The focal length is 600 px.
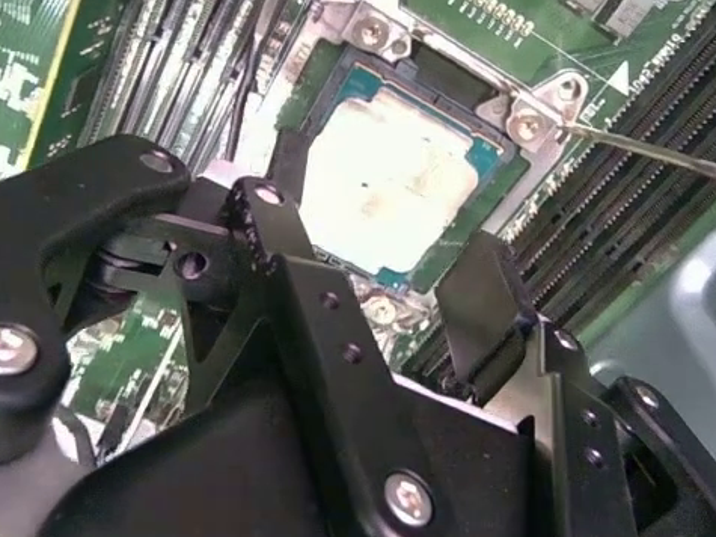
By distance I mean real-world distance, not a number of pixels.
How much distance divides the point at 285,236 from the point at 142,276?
0.083ft

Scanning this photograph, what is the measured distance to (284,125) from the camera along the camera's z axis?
0.16m

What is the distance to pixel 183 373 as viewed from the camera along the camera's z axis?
213 mm

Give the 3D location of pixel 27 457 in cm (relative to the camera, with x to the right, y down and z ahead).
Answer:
(-3.5, 2.0, 6.3)

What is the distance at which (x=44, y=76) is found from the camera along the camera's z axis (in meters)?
0.15

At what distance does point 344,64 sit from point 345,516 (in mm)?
113

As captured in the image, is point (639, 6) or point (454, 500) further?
point (639, 6)

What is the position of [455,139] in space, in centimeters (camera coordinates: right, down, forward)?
(2.5, -3.3, 15.3)

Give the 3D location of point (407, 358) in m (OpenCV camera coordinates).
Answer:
(0.017, 0.030, 0.204)

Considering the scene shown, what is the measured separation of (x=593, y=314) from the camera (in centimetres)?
18.9

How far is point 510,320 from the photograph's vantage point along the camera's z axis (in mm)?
128

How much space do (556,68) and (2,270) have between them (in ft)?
0.43

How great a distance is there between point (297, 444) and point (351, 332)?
0.02 meters

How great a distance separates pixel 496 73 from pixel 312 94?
4.6 centimetres

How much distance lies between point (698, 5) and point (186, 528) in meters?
0.15

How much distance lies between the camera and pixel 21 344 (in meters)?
0.06

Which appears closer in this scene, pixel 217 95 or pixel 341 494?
pixel 341 494

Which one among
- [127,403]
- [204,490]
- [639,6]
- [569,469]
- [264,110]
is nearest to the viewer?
[204,490]

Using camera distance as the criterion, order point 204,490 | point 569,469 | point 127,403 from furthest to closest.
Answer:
point 127,403 → point 569,469 → point 204,490

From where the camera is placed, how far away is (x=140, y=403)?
22.2 cm

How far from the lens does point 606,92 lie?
152mm

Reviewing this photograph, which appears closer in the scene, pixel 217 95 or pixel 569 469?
pixel 569 469

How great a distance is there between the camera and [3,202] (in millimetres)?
78
